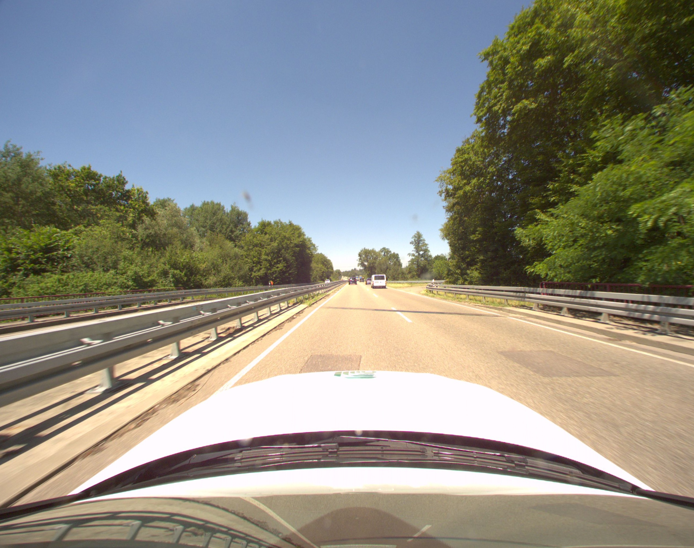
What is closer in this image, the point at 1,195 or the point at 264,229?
the point at 1,195

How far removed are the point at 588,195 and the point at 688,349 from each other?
4104 millimetres

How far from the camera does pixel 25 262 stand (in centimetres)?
1860

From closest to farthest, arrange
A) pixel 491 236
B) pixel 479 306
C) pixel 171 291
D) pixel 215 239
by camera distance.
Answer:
1. pixel 479 306
2. pixel 491 236
3. pixel 171 291
4. pixel 215 239

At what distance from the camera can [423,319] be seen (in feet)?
30.0

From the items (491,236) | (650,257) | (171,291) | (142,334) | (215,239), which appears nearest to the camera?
(142,334)

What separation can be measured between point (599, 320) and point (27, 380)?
10951 mm

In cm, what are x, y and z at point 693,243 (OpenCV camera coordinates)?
(782, -65, 594)

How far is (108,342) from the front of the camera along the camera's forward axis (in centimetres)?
347

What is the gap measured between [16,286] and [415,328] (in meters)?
27.0

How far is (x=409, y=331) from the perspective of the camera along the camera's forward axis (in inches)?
284

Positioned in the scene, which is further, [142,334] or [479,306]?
[479,306]

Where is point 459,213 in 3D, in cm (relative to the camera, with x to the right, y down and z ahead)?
(900, -493, 2183)

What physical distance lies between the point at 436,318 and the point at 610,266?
19.5ft

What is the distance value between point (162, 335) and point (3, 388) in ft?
5.82

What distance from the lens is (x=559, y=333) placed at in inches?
261

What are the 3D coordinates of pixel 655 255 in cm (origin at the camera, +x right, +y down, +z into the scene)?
(734, -41, 628)

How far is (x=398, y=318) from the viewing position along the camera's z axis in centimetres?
950

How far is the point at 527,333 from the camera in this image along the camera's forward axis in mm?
6660

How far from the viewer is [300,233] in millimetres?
65827

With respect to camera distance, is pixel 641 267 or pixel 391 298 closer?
pixel 641 267

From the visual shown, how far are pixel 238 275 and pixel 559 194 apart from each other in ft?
122

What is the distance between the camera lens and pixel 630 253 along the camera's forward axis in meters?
7.58
